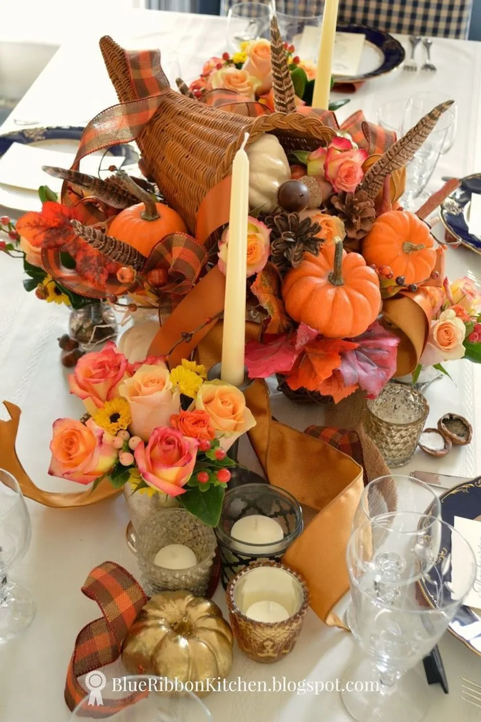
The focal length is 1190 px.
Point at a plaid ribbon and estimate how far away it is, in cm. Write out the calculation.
Pixel: (105, 631)
Edge pixels: (89, 712), (119, 566)
Apparent span = √((119 − 89)² + (712 − 566)²) = 149 px
Physical span ≈ 11.9 cm
Depth = focal length × physical span ÷ apparent span = 1190 × 11.9 ÷ 149 = 95.0 cm
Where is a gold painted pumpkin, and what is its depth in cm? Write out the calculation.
Pixel: (180, 639)
Edge pixels: (125, 639), (232, 640)
Apparent span = √((232 − 125)² + (640 − 639)²) = 107 px
Physical span ≈ 8.4 cm
Depth = focal length × physical span ÷ apparent span = 1190 × 8.4 ÷ 107 = 93.4 cm
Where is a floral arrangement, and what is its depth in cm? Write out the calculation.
Pixel: (151, 430)
Edge pixels: (57, 419), (229, 448)
Apparent span = √((229 − 57)² + (448 − 419)²) = 174 px
Physical span ≈ 14.0 cm
Depth = focal length × physical span ÷ apparent span = 1190 × 14.0 ÷ 174 = 95.7 cm
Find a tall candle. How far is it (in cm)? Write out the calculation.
Pixel: (236, 274)
Edge pixels: (234, 384), (246, 133)
Apparent span = √((246 − 234)² + (384 − 133)²) = 251 px
Physical span ≈ 20.6 cm
Depth = focal length × physical span ÷ apparent span = 1190 × 20.6 ÷ 251 = 97.7 cm
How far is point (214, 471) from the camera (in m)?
0.961
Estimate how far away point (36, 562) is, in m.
1.045
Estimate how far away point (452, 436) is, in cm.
116.9
